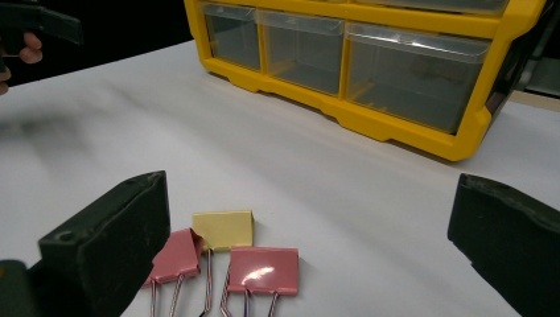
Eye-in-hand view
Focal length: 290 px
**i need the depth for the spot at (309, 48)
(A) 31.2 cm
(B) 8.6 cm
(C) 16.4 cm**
(A) 31.2 cm

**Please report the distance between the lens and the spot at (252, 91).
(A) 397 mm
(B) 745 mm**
(A) 397 mm

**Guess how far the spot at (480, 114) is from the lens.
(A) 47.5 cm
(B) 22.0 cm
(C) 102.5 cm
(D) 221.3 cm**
(B) 22.0 cm

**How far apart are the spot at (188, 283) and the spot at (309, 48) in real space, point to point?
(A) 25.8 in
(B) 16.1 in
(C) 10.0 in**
(C) 10.0 in

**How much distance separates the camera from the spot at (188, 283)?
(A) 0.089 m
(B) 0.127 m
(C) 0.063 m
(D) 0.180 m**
(D) 0.180 m

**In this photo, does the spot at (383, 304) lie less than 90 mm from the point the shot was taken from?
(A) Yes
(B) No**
(B) No

